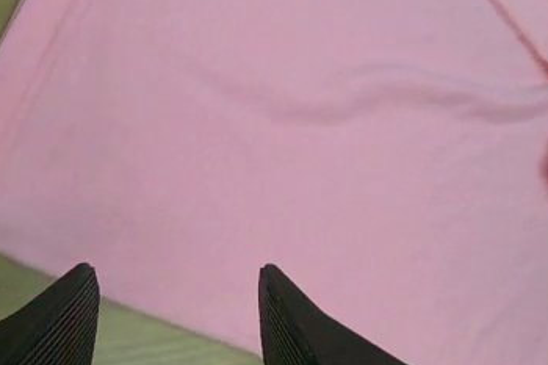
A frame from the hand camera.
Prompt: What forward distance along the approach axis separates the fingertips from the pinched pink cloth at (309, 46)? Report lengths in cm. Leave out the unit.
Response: 18.7

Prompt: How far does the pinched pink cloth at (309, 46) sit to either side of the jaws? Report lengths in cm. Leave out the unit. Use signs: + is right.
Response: +6.4

